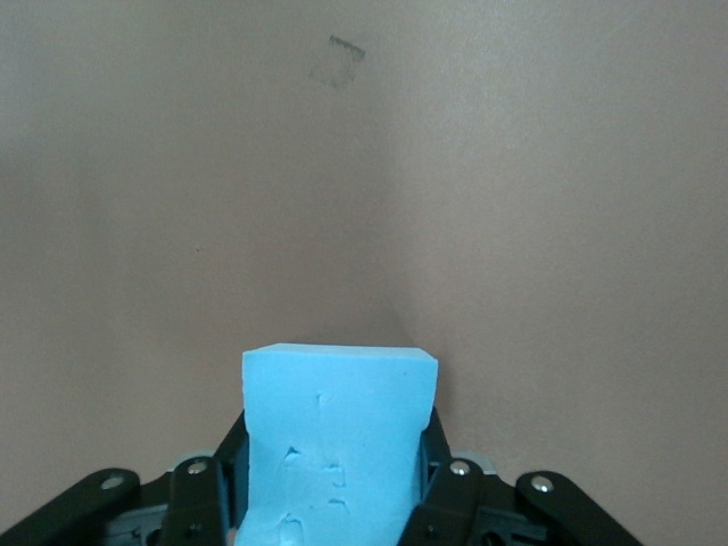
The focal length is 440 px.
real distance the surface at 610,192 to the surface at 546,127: 4.1 cm
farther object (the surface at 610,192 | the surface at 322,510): the surface at 610,192
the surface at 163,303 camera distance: 19.9 cm
